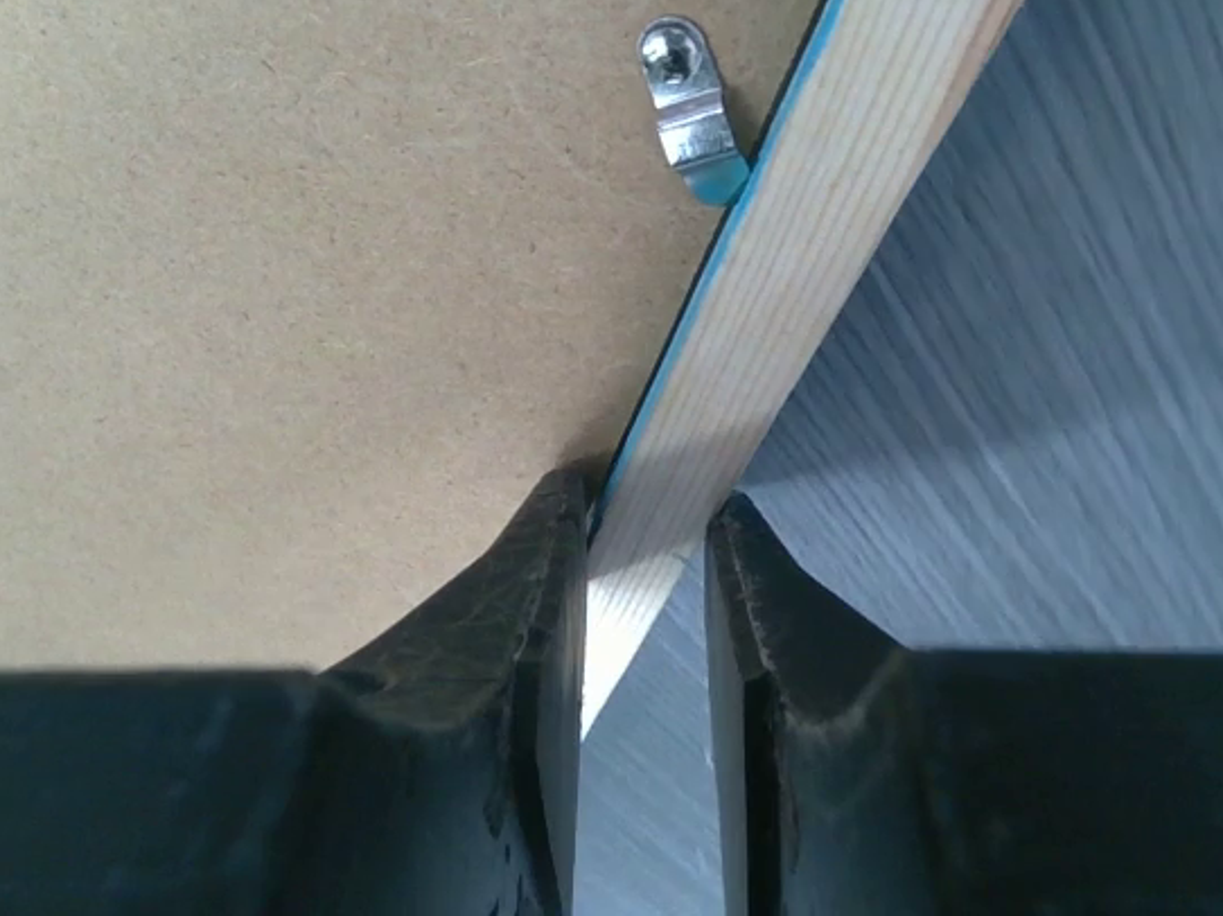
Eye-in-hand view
Prompt: Give me the longest visible dimension of the small metal clip at [691, 104]. Measure in millimeters. No need to be exact.
Response: 22 millimeters

